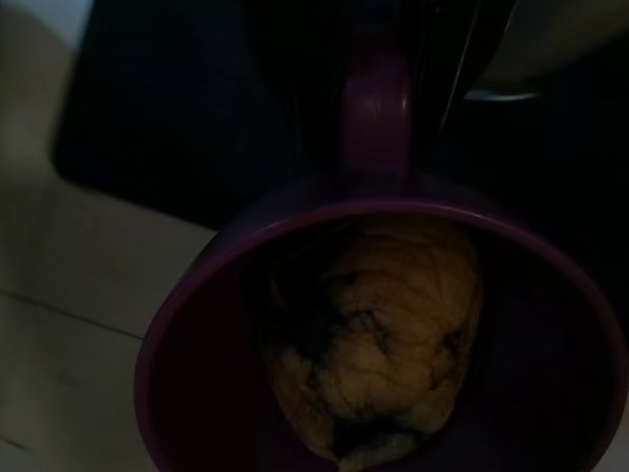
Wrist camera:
Measured from the camera, the surface at 124,20 is 57 cm away.
Between the surface at 386,295 and the surface at 76,109, the distance is 59 cm.
In this image, the surface at 76,109 is behind the surface at 365,414 by roughly 48 cm.
The surface at 424,316 has a depth from the camera of 10 cm.
The surface at 421,328 is at a depth of 10 cm.
The depth of the surface at 386,295 is 10 cm.
The camera depth at the surface at 395,328 is 10 cm.
